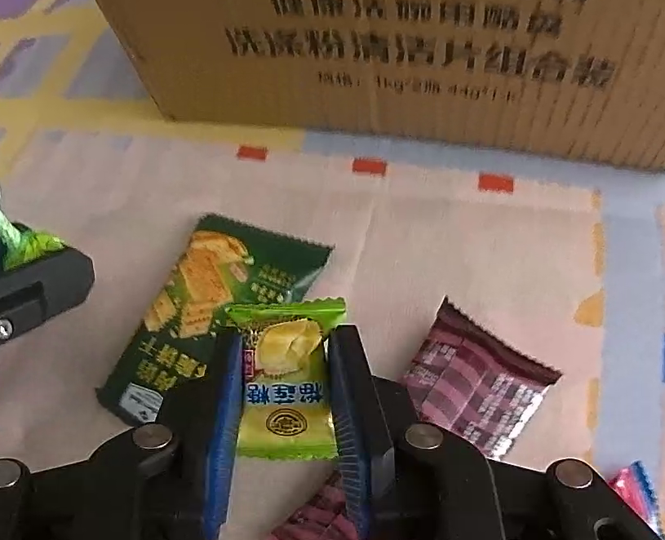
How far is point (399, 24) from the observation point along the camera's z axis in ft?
0.464

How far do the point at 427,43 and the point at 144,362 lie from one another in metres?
0.141

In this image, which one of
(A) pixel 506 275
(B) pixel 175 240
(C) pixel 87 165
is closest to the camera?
(A) pixel 506 275

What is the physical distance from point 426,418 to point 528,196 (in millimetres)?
92

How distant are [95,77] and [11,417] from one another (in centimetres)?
19.2

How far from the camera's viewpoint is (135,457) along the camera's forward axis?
0.071 m

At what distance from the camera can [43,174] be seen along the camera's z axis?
0.222 metres

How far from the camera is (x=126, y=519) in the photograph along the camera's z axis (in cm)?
5.8

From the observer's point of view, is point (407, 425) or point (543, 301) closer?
point (407, 425)

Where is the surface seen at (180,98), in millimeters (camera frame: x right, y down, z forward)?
(-66, -74, 202)

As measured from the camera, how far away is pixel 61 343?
180mm

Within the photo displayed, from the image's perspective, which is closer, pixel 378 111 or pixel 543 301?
pixel 543 301

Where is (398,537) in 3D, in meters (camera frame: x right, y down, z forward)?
(0.011, 0.042, 0.071)

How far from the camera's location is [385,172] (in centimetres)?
19.4

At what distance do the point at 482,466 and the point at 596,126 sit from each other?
0.140m

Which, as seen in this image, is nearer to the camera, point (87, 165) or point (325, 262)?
point (325, 262)

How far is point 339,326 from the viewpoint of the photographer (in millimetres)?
114

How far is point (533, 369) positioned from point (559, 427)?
0.073 feet

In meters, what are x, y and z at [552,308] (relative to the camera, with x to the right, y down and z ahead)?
(0.076, 0.015, 0.163)

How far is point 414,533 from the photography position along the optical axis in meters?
0.071

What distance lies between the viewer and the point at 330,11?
5.59 inches

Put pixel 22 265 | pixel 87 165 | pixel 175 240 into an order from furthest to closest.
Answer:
pixel 87 165 → pixel 175 240 → pixel 22 265

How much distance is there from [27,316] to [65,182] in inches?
5.00
